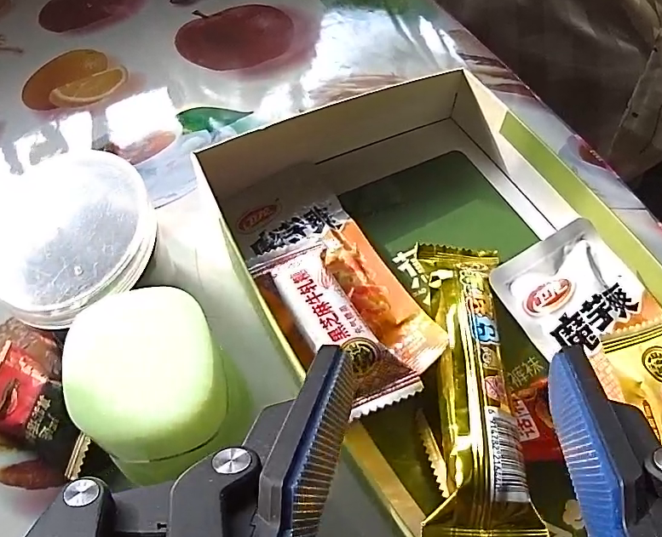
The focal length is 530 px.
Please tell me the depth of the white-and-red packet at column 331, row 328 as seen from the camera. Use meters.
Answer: around 0.178 m
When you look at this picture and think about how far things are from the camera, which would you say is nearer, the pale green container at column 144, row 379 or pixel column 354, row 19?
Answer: the pale green container at column 144, row 379
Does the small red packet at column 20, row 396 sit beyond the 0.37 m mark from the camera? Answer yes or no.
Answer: no
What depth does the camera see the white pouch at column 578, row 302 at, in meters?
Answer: around 0.180 m
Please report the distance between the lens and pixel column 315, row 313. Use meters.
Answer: around 0.183 m
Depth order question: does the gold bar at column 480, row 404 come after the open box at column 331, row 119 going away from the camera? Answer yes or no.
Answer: no
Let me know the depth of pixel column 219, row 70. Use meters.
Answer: around 0.307 m
